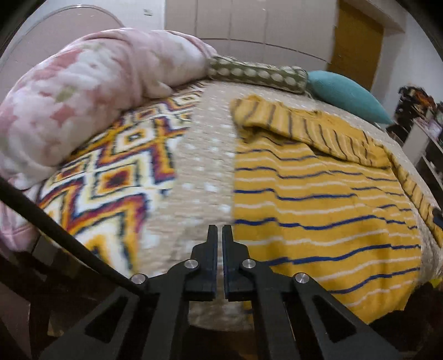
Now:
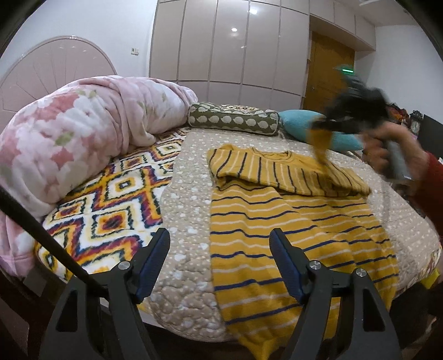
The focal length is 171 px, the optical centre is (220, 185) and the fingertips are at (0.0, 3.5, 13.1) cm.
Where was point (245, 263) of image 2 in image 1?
[276, 233]
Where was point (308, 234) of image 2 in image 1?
[348, 202]
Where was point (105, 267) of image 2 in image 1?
[102, 235]
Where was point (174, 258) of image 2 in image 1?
[187, 224]
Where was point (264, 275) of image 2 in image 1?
[300, 252]
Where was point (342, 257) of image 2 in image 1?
[380, 238]
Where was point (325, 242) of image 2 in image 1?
[366, 216]
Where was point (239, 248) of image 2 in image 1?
[270, 213]
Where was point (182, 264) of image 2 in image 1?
[198, 232]
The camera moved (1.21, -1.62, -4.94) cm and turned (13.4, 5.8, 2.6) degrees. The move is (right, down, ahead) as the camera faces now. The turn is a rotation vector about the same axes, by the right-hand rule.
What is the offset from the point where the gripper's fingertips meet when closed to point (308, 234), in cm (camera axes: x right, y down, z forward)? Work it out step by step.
Match in image 1: (348, 202)
Lens distortion: too large to triangulate
Depth ≈ 23.1 cm
Right of the camera ≈ 13.6 cm
Down from the camera ≈ 7.5 cm
From the fingertips = (right, down, depth) − fingertips = (13.6, 7.5, 23.1) − (0.0, 3.5, 13.1) = (13.6, 4.0, 10.0) cm
If I closed now, would that point be between the fingertips? no
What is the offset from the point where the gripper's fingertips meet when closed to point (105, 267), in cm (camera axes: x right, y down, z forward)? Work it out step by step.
Match in image 1: (102, 235)
Lens distortion: too large to triangulate
Depth ≈ 16.3 cm
Right of the camera ≈ -14.7 cm
Down from the camera ≈ 10.5 cm
From the fingertips = (right, down, depth) − fingertips = (-14.7, 10.5, 16.3) − (0.0, 3.5, 13.1) = (-14.7, 7.0, 3.2) cm
If I closed now, would that point be between the fingertips? no
